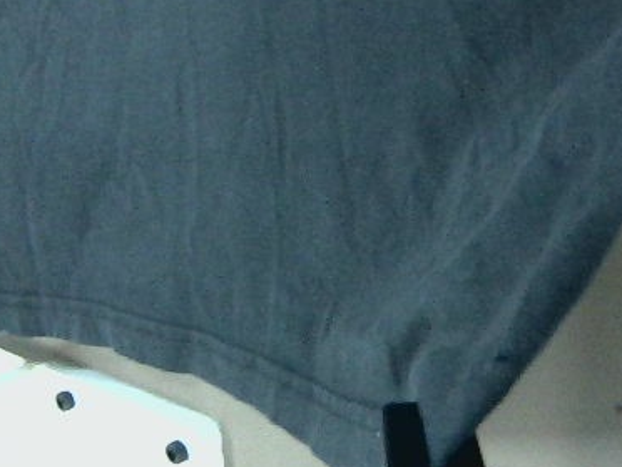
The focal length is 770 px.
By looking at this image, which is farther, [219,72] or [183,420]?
[183,420]

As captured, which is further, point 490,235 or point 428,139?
point 428,139

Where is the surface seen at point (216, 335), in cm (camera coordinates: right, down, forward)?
(-3.2, 3.5, 27.5)

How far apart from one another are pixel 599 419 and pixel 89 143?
205mm

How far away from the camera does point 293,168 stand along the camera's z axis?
245 millimetres

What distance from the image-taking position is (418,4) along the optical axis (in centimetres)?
21.1

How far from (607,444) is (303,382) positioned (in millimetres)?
91

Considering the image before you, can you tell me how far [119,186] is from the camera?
0.977 feet

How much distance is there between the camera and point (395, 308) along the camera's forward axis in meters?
0.208

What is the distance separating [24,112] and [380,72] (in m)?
0.166

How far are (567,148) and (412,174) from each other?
5.6 cm

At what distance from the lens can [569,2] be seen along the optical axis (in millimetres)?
191

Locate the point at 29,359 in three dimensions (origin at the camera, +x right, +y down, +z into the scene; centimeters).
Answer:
(-12.3, 5.4, 35.6)

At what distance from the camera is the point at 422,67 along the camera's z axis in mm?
215

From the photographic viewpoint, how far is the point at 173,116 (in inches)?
10.73

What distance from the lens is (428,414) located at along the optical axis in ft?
0.519

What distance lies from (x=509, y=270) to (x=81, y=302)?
197mm

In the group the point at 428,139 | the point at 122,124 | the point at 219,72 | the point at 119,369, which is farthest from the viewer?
the point at 119,369

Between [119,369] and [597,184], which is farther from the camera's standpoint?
[119,369]

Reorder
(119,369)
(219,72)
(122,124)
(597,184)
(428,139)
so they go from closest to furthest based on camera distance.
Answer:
1. (597,184)
2. (428,139)
3. (219,72)
4. (122,124)
5. (119,369)

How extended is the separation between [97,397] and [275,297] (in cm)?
11.5

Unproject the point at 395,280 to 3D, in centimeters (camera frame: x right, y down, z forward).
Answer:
(2.4, 1.3, 21.8)

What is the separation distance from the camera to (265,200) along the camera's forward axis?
254 millimetres
